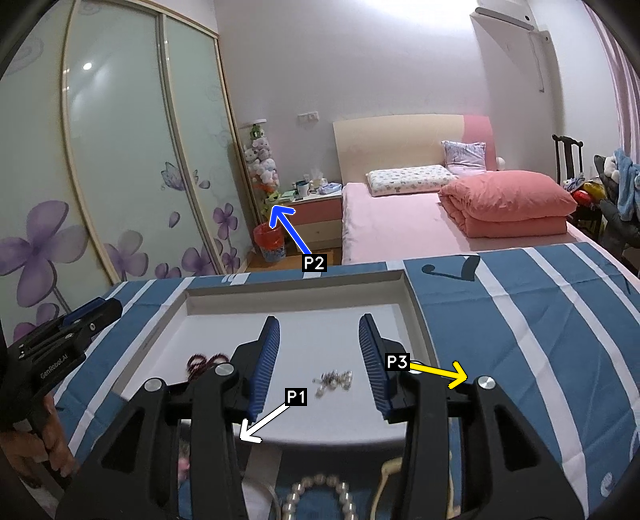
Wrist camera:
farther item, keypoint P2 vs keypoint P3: keypoint P2
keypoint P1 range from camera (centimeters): 14.2
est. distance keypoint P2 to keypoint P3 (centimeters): 201.6
